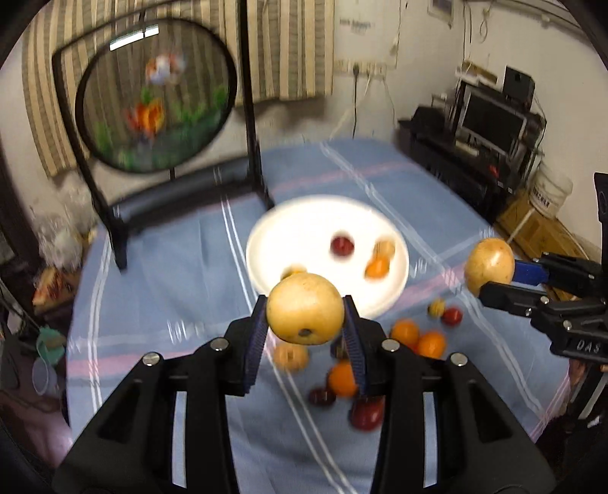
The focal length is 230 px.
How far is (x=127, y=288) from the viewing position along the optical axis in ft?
1.080

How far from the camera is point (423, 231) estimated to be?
16.49 inches

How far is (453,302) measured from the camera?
0.313m

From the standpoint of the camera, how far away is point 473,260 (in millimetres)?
128

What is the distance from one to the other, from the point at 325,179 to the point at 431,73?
1.321m

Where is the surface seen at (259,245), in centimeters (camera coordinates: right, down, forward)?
(-7.3, 0.7, 38.1)

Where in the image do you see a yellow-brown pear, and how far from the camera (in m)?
(305,309), 0.100 m

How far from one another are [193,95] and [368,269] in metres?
0.412

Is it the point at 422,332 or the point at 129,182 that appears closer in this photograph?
the point at 422,332

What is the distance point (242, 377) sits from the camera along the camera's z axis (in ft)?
0.218

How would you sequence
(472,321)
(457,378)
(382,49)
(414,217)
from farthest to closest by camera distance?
(382,49) → (414,217) → (472,321) → (457,378)

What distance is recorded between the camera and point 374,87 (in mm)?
1045

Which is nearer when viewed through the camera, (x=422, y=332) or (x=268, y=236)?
(x=422, y=332)

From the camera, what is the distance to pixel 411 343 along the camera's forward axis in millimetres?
253

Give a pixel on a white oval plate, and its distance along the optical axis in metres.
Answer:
(300, 232), 0.419 metres

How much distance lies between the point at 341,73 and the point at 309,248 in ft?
3.397

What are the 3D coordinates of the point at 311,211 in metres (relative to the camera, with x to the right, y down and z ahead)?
(0.014, -0.057, 0.442)

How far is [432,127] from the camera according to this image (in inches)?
40.58

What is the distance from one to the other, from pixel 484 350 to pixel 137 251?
2.153 feet

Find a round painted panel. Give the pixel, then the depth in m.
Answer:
[152, 99], 0.276 m
